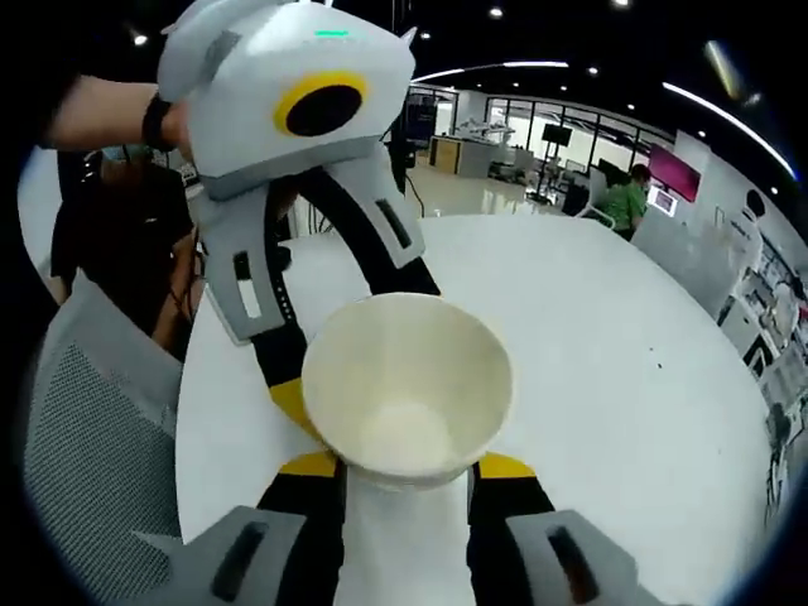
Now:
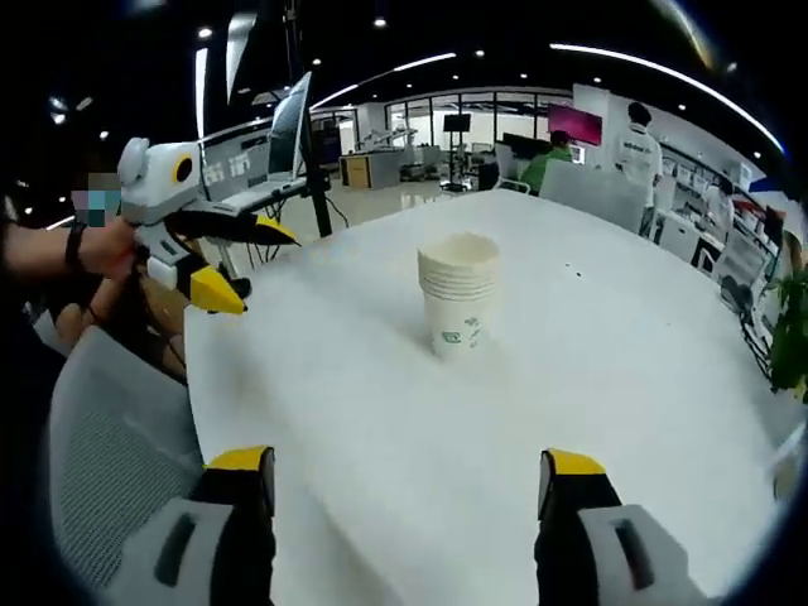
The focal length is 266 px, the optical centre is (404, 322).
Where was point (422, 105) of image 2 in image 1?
[524, 107]
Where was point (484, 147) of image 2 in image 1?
[577, 166]
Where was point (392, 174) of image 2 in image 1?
[480, 167]
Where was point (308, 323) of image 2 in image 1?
hidden
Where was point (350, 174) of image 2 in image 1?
[438, 155]
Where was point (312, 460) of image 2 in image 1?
hidden
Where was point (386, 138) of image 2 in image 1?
[483, 130]
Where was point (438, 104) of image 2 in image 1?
[541, 110]
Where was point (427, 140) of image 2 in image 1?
[522, 143]
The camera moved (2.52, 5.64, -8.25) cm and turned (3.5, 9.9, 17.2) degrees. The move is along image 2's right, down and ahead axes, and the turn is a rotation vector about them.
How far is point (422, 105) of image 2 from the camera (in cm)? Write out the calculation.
Match in image 1: (524, 107)
Lens distortion: too large to triangulate
Depth by eye ≈ 397.2 cm
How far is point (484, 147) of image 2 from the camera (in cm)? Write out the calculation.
Match in image 1: (577, 166)
Lens distortion: too large to triangulate
Depth by eye ≈ 343.1 cm
